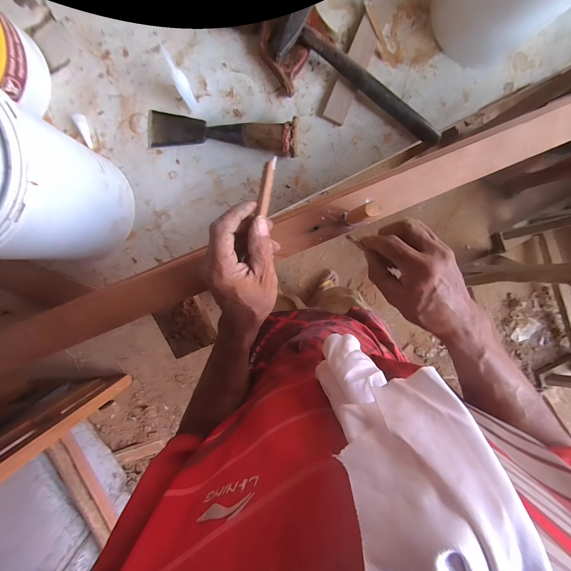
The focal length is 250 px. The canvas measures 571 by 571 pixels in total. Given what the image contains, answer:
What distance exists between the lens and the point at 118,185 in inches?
14.45

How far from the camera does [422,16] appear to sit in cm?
40.2

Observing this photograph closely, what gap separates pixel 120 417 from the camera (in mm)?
1342

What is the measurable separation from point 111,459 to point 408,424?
1.72m

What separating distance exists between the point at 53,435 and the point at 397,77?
157.6 centimetres

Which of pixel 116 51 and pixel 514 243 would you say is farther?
pixel 514 243

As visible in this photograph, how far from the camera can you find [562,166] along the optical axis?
107.9 cm

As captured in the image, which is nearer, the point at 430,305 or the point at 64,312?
the point at 430,305

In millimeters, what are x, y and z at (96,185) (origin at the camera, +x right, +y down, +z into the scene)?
(-243, -129, 320)

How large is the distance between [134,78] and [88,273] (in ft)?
1.05

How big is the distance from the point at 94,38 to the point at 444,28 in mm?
538

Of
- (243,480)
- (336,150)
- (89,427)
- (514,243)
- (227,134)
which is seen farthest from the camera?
(514,243)

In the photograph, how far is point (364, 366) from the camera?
8.68 inches

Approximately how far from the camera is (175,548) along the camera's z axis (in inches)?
6.66

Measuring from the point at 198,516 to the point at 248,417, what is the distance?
9.0 centimetres

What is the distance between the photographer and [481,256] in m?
1.36

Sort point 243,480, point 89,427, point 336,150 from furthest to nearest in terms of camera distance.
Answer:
point 89,427 > point 336,150 > point 243,480

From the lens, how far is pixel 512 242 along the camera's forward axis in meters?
1.36

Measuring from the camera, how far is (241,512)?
0.17 metres

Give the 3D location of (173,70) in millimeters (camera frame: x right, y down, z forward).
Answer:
(-148, -285, 329)

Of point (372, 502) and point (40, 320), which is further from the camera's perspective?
point (40, 320)

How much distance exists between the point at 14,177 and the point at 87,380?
1463 millimetres

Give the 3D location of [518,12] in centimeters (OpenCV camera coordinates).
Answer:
(31.5, -36.9, 33.6)
